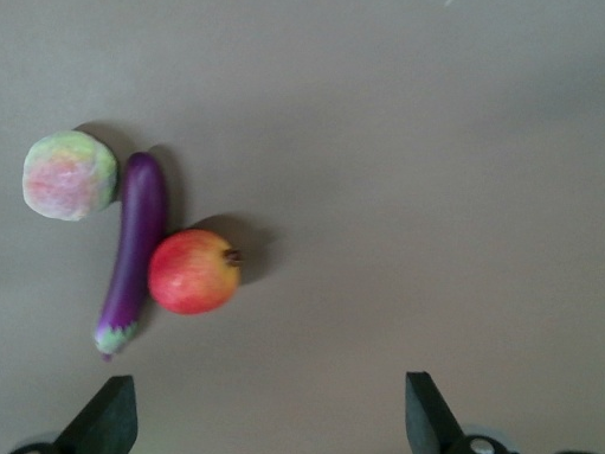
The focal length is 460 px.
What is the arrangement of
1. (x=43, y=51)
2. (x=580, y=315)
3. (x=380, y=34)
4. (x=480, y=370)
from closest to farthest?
(x=380, y=34) → (x=43, y=51) → (x=580, y=315) → (x=480, y=370)

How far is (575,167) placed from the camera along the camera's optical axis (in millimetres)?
376

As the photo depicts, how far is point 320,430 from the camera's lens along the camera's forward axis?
1.735ft

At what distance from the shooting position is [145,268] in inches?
16.39

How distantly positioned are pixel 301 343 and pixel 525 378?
0.231 meters

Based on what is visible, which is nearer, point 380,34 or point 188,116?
point 380,34

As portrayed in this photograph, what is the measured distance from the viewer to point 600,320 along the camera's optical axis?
433 mm

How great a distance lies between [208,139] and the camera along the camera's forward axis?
1.305 feet

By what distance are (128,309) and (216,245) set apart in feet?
0.384

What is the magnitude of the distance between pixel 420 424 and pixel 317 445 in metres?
0.453

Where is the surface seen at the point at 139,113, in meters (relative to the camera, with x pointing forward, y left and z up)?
(0.393, 0.142, 0.099)

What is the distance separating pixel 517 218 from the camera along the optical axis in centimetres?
39.9

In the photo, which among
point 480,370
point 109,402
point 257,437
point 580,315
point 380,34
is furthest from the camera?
point 257,437

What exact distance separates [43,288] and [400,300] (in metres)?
0.371

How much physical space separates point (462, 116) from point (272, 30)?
0.167 m

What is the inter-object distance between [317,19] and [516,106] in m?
0.171

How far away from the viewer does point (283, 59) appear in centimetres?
36.4

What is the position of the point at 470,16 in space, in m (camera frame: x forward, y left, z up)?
(0.338, -0.126, 0.158)

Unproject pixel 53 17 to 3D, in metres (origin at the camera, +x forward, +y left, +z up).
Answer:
(0.367, 0.204, 0.172)

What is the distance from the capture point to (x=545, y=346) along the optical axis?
1.480ft

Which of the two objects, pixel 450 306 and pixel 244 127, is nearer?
pixel 244 127

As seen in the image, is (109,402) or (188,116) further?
(188,116)

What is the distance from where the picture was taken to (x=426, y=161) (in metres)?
0.387
